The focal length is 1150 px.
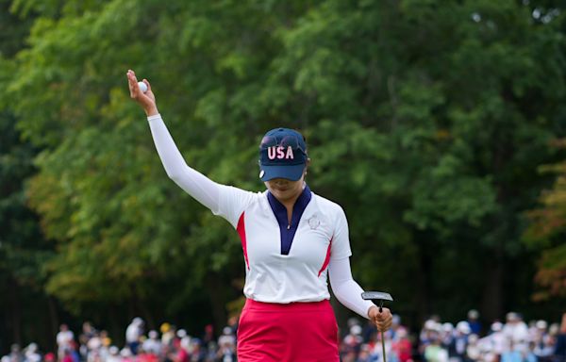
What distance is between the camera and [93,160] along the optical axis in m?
30.8

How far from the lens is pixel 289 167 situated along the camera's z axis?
564 cm

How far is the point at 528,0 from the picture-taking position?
3306 cm

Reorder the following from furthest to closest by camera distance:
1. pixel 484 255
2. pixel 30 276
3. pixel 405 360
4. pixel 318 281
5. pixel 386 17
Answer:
pixel 30 276
pixel 484 255
pixel 386 17
pixel 405 360
pixel 318 281

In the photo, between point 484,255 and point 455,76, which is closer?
point 455,76

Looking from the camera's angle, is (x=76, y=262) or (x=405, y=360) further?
(x=76, y=262)

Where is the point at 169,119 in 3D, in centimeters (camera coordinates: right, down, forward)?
(-294, -160, 2972)

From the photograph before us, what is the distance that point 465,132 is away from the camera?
27922 millimetres

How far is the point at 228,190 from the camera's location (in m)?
5.82

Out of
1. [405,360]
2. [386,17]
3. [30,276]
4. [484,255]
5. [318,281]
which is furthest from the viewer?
[30,276]

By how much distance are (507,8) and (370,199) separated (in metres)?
5.97

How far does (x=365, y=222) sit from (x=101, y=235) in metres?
11.4

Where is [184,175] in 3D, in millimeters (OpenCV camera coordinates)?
(-492, -26, 5727)

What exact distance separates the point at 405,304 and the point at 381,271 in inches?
226

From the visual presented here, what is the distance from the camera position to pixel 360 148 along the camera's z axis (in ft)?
86.9

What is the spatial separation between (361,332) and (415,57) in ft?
24.8

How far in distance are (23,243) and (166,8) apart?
19.7 m

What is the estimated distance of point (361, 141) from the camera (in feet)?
86.5

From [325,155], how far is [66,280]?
17338mm

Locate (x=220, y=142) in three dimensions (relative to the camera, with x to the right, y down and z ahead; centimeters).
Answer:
(-157, -96, 2880)

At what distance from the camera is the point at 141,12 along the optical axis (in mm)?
28672

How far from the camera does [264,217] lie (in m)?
5.77

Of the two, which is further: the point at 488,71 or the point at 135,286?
the point at 135,286
